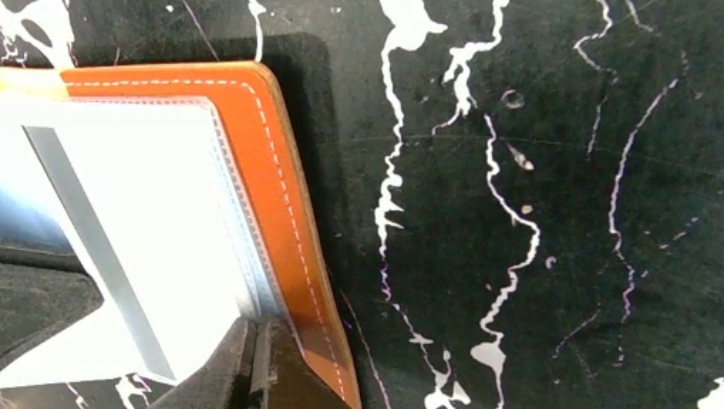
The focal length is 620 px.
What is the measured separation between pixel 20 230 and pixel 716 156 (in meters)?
0.163

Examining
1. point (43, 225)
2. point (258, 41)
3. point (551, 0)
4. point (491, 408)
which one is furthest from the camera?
point (43, 225)

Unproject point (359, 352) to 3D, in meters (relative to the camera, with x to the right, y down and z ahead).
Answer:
(-0.001, 0.036, 0.147)

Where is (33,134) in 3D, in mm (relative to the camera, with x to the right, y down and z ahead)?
(-80, -17, 143)

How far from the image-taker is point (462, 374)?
0.135m

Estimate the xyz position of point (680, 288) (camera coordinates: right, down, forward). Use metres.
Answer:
(0.051, 0.014, 0.104)

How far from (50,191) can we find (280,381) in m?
0.094

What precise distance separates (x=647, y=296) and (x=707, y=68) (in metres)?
0.038

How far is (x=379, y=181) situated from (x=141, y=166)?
0.054 meters

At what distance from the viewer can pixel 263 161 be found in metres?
0.119

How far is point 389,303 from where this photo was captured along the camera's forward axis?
134 millimetres

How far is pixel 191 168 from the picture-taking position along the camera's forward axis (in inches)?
5.04

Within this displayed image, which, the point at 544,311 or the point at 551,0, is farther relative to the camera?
the point at 544,311

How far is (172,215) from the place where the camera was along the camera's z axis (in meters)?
0.139

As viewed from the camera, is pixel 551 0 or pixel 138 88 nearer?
pixel 551 0

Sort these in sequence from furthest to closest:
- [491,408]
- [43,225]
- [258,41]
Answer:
[43,225], [491,408], [258,41]

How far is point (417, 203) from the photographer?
11.8 cm

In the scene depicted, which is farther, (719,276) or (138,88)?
(138,88)

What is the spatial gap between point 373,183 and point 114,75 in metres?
0.059

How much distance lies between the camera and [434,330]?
13.2cm

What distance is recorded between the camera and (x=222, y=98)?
116mm

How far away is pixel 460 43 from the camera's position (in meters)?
0.100
